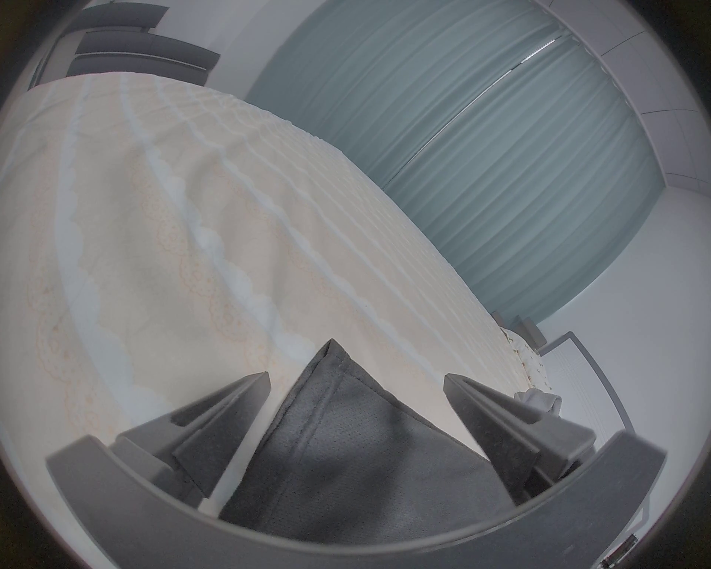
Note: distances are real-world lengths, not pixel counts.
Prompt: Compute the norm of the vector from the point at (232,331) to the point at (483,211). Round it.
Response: Going straight from the point at (232,331) to the point at (483,211) covers 60 inches.

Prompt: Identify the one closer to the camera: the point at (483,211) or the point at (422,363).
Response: Of the point at (483,211) and the point at (422,363), the lower depth value goes to the point at (422,363).

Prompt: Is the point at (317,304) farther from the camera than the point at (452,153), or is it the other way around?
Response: Of the point at (317,304) and the point at (452,153), the camera is farther from the point at (452,153).

